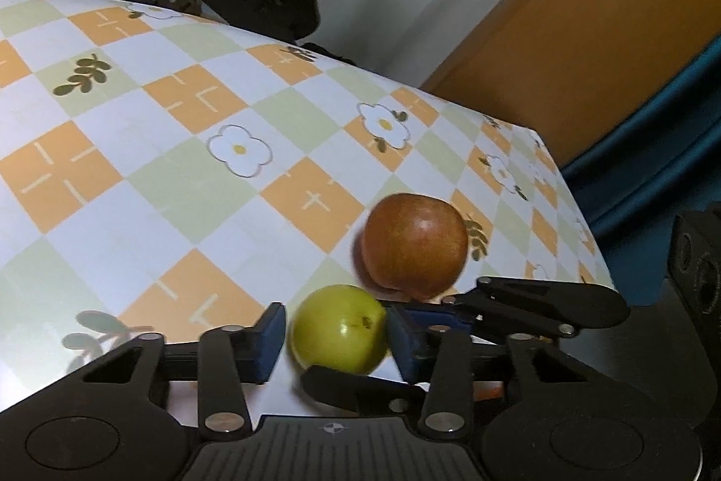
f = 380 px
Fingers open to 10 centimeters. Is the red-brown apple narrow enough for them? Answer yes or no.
yes

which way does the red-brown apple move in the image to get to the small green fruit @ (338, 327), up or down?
down

